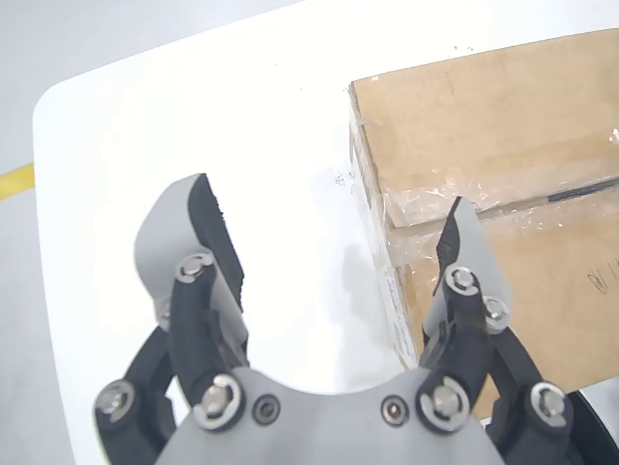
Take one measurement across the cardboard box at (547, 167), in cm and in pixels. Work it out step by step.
True span ≈ 24.1 cm
Opposite edges: (523, 46), (591, 382)
Apparent span = √((591 - 523)² + (382 - 46)²) = 343 px
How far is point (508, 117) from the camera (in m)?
0.215
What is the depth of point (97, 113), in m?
0.417
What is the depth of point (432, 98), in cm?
22.2
